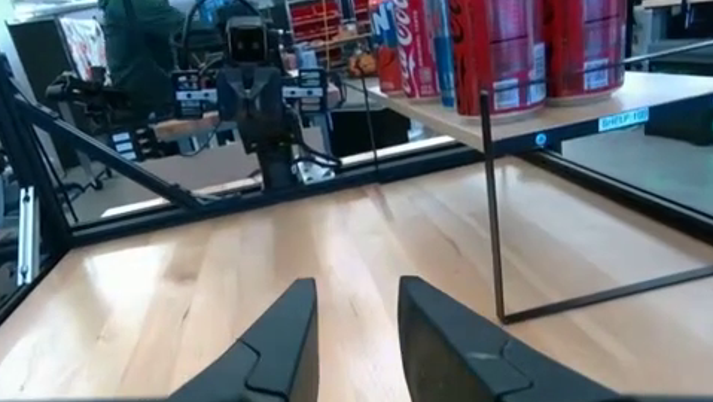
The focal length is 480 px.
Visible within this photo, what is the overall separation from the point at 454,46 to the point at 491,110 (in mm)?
56

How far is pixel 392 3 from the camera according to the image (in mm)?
545

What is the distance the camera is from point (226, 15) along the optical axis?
0.589 metres

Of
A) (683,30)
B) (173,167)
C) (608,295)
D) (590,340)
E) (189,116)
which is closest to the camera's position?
(590,340)

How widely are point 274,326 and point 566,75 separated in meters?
0.359

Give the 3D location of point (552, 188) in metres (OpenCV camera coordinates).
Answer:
(0.243, -0.015, 0.631)

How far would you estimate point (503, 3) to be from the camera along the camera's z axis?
0.344 meters

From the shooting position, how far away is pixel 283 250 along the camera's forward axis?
58.1 cm

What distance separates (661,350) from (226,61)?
500 millimetres

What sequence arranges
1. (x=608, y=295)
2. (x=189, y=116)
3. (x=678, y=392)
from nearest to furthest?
(x=678, y=392) < (x=608, y=295) < (x=189, y=116)

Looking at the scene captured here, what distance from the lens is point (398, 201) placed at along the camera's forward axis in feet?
2.224

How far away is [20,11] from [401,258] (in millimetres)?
4590

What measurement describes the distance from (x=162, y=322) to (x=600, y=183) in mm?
510

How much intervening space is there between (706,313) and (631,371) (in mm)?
90

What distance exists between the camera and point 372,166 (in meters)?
0.795

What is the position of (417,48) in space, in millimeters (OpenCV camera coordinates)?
(58, -150, 494)

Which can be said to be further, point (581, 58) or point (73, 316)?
point (73, 316)

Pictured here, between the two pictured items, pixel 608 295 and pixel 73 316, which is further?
pixel 73 316

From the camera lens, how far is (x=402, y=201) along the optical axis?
26.60 inches

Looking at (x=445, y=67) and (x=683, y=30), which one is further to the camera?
(x=683, y=30)

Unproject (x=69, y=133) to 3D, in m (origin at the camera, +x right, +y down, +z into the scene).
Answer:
(-0.420, -0.100, 0.673)

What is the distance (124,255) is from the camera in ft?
2.157

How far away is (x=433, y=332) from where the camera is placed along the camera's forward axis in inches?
3.21
